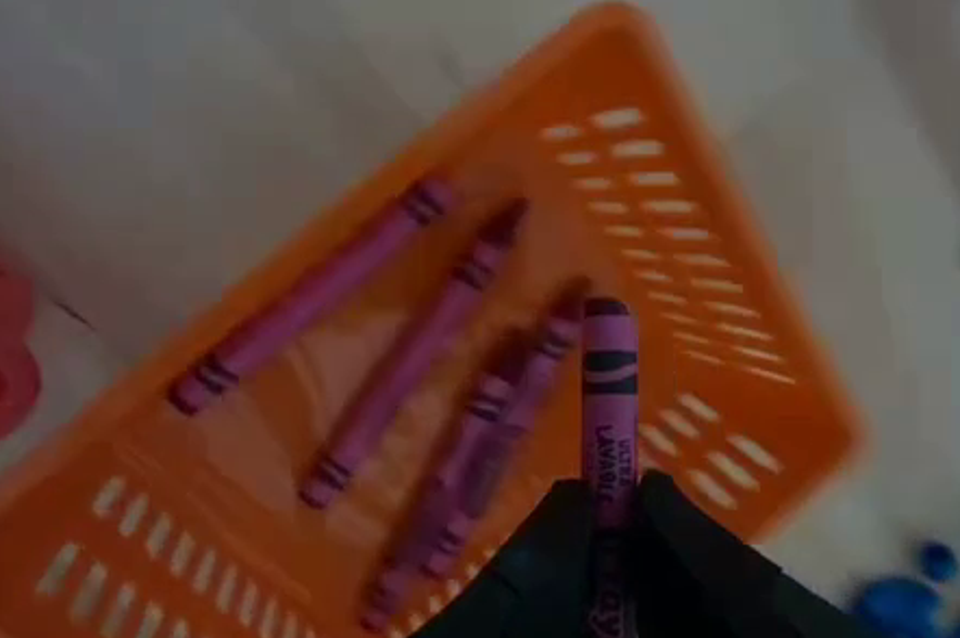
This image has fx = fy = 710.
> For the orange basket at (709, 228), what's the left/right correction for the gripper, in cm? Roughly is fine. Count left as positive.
-2
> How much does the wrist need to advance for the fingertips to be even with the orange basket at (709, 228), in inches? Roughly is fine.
2
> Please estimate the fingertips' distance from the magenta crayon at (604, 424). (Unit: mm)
18
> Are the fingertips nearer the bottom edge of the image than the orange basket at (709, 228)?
yes
